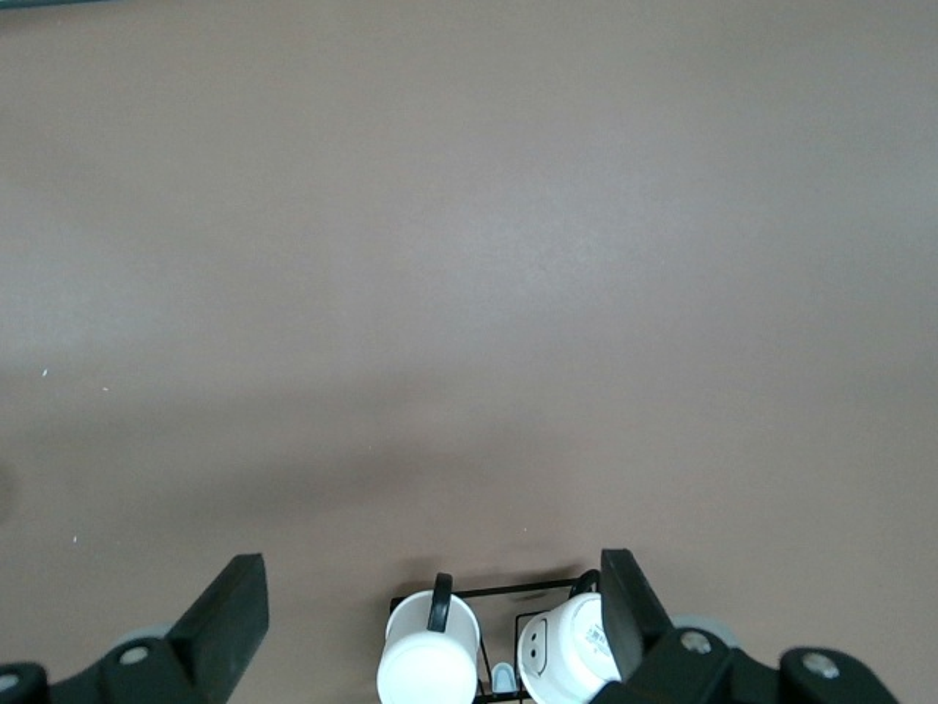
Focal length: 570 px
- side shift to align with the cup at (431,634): Left: 2.2 cm.
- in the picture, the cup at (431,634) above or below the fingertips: Below.
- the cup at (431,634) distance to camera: 48.3 cm.
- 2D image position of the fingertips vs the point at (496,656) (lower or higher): Higher.
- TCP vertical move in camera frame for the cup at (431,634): Down.
